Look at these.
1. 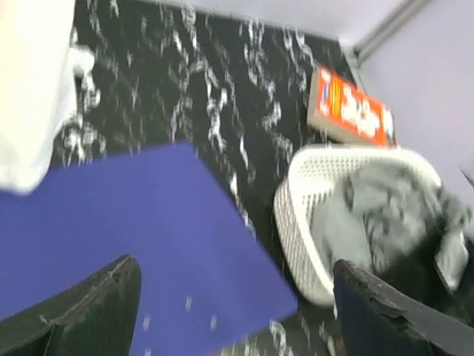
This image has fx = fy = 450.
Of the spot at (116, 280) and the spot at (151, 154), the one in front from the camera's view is the spot at (116, 280).
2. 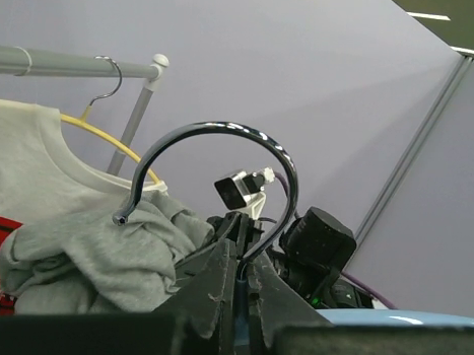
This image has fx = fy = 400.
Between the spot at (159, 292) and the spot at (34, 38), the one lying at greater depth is the spot at (34, 38).
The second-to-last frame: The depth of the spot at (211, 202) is 23.4 inches.
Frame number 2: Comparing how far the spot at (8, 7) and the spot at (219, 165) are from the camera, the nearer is the spot at (8, 7).
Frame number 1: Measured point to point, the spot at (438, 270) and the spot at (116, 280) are 12.7 inches apart.
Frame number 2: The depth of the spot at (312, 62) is 38.3 inches.
